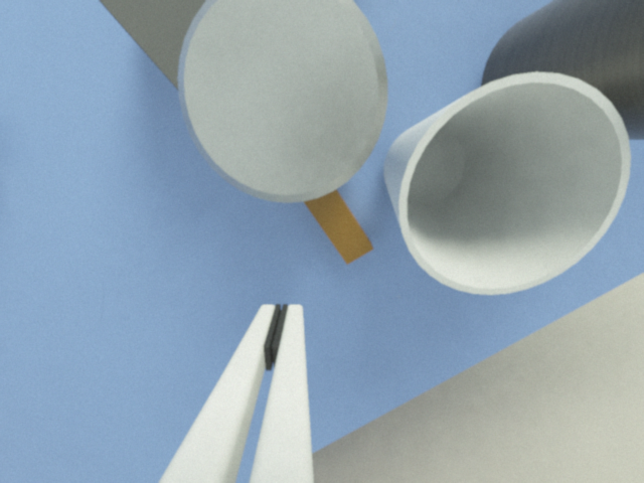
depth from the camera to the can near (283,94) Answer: 10 cm
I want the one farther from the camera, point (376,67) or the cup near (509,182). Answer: The cup near (509,182)
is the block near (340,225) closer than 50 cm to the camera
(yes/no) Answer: Yes
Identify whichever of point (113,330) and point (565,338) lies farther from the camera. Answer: Point (565,338)
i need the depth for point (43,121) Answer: 21 cm
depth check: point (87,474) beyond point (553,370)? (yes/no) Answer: No
